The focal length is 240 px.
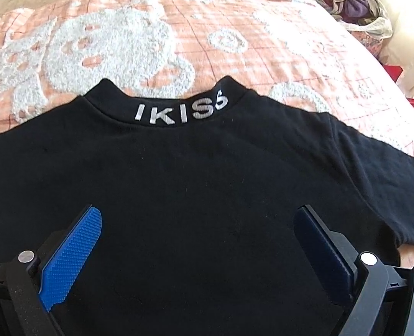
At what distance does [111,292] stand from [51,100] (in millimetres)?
203

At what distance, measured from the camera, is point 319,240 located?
0.287ft

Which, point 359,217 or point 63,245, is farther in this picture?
point 359,217

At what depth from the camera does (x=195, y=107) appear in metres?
0.22

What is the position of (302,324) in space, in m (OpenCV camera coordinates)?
(0.077, 0.129, 0.149)

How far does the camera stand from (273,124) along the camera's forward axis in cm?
23.1

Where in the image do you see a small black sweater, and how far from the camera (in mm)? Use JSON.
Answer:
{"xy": [180, 198], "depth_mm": 183}

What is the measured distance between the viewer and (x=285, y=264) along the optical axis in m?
0.17

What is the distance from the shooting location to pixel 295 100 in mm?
276

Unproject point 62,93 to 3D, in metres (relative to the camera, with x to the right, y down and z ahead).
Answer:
(-0.159, -0.079, 0.215)

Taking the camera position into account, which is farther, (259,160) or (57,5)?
(57,5)

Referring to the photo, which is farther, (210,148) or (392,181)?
(392,181)

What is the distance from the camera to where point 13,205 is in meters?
0.14

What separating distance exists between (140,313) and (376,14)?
1.66m

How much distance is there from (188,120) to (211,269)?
13.1 centimetres

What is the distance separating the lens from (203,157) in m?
0.20

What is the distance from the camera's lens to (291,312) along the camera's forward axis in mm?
154

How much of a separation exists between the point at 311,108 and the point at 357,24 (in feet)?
4.13
